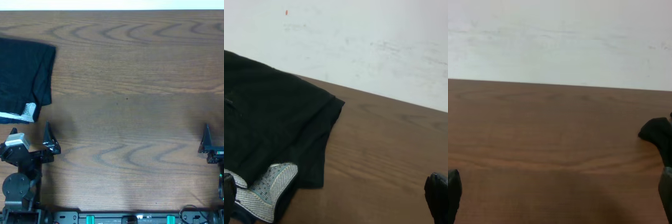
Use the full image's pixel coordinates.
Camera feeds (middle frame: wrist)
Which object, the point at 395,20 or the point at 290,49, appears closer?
the point at 395,20

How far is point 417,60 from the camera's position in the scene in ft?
1.843

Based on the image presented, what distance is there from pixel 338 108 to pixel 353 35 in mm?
251

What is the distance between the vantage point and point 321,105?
0.362 m

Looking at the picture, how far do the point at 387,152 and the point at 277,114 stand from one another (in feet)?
0.748

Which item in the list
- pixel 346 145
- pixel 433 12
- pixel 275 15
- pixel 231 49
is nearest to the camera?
pixel 346 145

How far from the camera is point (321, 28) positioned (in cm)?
54.6

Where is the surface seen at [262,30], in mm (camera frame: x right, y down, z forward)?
(-207, -229, 565)

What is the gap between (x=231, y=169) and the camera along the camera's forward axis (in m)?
0.209

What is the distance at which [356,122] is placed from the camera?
1.517 feet

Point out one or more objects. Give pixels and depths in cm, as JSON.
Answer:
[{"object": "white wall", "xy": [381, 43], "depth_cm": 54.9}]

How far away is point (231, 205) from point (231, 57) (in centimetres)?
36.6

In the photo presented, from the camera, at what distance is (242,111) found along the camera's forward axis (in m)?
0.283

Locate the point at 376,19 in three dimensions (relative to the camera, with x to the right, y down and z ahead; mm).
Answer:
(105, -238, 522)

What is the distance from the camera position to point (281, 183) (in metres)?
0.228

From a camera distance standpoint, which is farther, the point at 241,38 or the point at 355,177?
the point at 241,38

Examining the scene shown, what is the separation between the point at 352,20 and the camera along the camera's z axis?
1.735 ft

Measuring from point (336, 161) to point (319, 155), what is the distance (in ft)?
0.144
